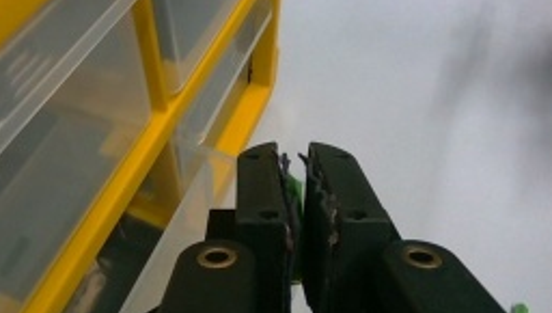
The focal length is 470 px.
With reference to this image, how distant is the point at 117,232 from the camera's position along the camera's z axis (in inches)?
11.11

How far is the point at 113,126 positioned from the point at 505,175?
0.936 feet

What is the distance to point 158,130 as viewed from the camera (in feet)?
0.628

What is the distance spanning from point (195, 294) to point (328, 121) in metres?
0.303

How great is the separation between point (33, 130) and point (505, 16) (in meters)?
0.450

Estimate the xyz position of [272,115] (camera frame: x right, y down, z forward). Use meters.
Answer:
(-0.003, -0.031, 0.358)

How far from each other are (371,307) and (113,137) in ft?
0.394

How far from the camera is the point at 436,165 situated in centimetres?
34.4

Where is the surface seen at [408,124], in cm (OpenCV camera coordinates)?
(10.0, -2.4, 36.5)

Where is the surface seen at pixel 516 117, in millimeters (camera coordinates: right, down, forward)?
(187, -30, 377)

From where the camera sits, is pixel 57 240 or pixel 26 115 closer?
pixel 26 115

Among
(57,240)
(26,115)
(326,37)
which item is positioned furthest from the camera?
(326,37)

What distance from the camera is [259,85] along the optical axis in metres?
0.339

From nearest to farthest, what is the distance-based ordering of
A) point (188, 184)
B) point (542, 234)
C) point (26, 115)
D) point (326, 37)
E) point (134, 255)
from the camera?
point (26, 115), point (188, 184), point (134, 255), point (542, 234), point (326, 37)

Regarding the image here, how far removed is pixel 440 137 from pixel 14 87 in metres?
0.314

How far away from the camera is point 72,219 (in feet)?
0.512

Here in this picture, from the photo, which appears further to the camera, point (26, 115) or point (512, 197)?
point (512, 197)

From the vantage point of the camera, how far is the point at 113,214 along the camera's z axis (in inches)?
6.77

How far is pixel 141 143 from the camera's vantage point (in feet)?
0.612

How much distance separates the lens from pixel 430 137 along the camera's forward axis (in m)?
0.359

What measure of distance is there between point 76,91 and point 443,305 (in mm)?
118

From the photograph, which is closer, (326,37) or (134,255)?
(134,255)

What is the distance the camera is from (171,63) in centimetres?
18.4
